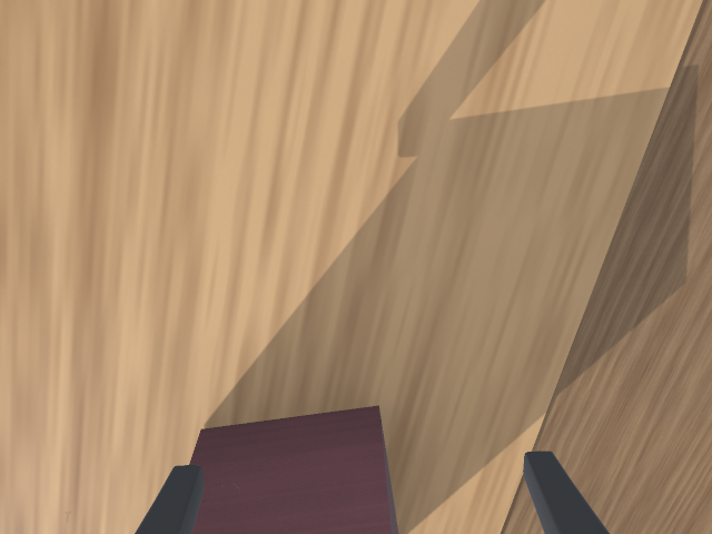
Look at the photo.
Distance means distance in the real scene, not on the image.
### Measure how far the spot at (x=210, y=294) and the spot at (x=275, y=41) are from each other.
72 mm.

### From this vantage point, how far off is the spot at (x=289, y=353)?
190 mm.

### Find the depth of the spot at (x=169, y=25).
156 mm.

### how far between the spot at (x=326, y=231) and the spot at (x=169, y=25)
65 mm.

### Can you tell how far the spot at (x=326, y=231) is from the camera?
176 mm.

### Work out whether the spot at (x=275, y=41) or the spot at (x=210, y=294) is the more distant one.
The spot at (x=210, y=294).

